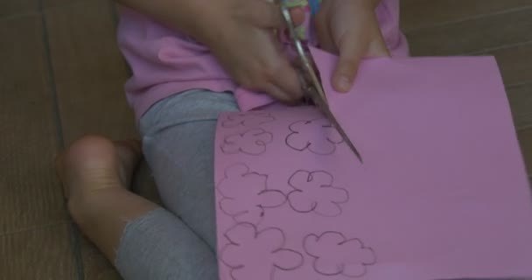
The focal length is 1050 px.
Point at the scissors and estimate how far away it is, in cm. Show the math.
Pixel: (313, 81)
Edge pixels: (280, 6), (360, 162)
Span in the image = √((360 - 280)² + (162 - 6)²) = 175 px
Actual span ≈ 14.5 cm
Distance from the camera = focal length × actual span / span in the image = 1050 × 14.5 / 175 = 87.0 cm
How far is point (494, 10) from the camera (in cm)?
123.5
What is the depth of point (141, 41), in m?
1.011
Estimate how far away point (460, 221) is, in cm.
79.0
